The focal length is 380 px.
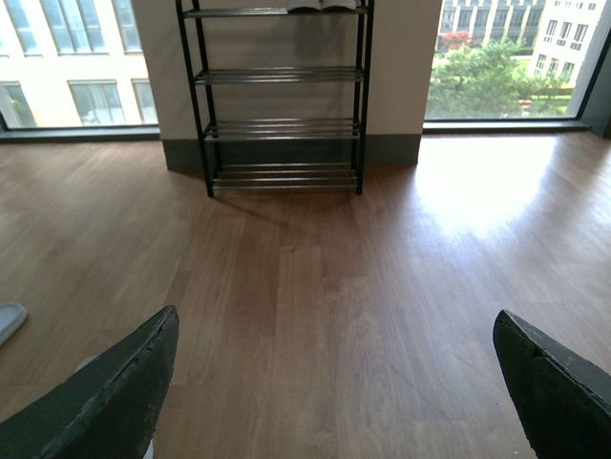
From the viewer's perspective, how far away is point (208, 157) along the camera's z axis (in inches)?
54.25

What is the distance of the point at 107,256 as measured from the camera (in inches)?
38.01

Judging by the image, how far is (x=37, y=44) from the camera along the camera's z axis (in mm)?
1571

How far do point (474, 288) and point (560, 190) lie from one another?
676 mm

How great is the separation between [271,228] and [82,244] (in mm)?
507

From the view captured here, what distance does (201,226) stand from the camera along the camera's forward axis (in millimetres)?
1088

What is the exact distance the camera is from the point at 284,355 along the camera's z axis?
0.710 m

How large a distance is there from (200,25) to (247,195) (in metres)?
0.542

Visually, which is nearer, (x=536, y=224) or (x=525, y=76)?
(x=536, y=224)

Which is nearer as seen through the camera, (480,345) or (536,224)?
(480,345)

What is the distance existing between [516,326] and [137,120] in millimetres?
1924

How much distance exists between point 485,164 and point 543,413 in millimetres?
1532

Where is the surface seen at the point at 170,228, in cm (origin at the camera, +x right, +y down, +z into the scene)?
(-38.5, -1.7, 107.9)

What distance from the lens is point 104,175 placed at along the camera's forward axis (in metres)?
1.382

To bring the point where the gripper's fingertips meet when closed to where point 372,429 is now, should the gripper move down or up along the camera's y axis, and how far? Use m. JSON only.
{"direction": "down", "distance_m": 0.283}

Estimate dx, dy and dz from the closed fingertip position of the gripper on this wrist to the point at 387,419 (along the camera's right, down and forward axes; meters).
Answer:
(0.122, 0.273, 0.504)

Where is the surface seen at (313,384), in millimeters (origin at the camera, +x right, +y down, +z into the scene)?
(13, 261, 658)

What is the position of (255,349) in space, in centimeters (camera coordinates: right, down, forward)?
(-9.6, 21.9, 72.2)

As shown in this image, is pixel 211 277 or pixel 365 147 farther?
pixel 365 147

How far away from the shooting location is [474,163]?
1.443 meters

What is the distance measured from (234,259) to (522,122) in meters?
1.485

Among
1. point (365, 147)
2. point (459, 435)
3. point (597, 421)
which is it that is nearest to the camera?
point (597, 421)

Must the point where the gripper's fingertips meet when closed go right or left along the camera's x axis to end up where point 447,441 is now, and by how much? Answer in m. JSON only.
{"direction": "right", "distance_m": 0.207}

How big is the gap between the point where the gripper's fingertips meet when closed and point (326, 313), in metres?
0.710

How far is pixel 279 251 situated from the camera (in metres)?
0.983

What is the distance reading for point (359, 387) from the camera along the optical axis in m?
0.652

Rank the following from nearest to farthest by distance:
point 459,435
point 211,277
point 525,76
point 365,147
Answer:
point 459,435, point 211,277, point 365,147, point 525,76
